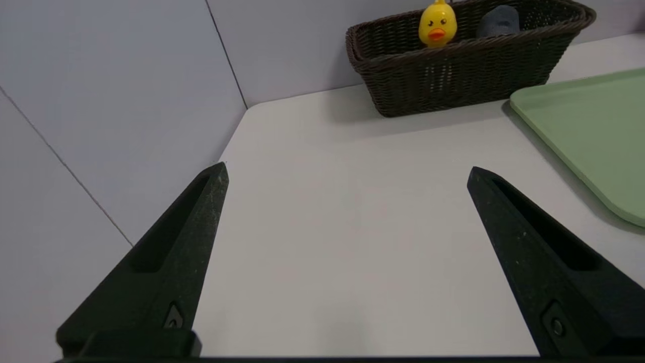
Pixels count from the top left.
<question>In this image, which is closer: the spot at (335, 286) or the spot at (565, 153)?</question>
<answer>the spot at (335, 286)</answer>
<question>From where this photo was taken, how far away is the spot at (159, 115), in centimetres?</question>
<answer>roughly 40.1 cm</answer>
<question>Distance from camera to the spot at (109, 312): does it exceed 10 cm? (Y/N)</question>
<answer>N</answer>
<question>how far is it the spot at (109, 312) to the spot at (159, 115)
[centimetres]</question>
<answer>roughly 38.9 cm</answer>
